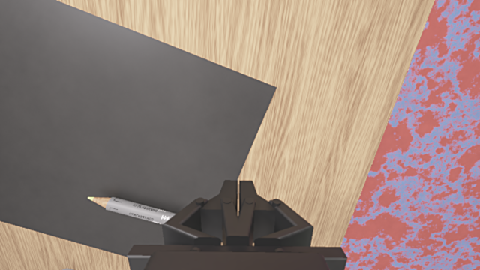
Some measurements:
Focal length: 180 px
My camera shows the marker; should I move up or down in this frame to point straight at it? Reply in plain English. Down, toward the marker.
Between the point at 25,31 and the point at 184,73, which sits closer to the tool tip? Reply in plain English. The nearer one: the point at 184,73.
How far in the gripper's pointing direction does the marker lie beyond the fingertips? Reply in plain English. 0.09 m.
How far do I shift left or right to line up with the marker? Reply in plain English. My estimate is 0.14 m to the left.
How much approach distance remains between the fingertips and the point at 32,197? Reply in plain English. Estimated 0.10 m.
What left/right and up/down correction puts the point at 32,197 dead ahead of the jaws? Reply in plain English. 0.29 m to the left and 0.08 m down in the gripper's frame.
